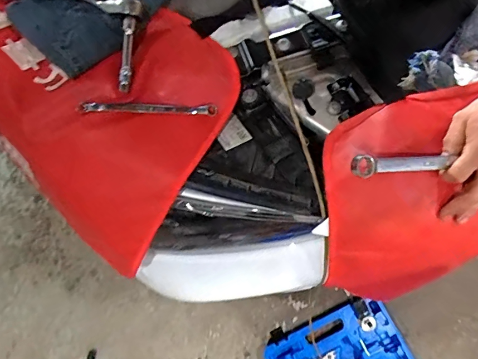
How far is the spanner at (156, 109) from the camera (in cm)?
47.7
